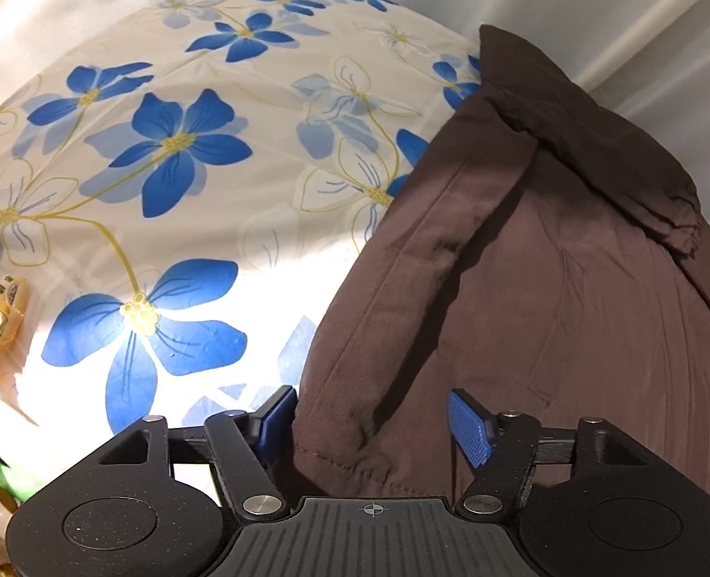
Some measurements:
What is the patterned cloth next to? A brown garment
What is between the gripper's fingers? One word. Garment
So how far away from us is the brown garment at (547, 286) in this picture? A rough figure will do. 235 mm
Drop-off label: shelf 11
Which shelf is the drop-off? Shelf 11
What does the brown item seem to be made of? It seems to be made of woven fabric.
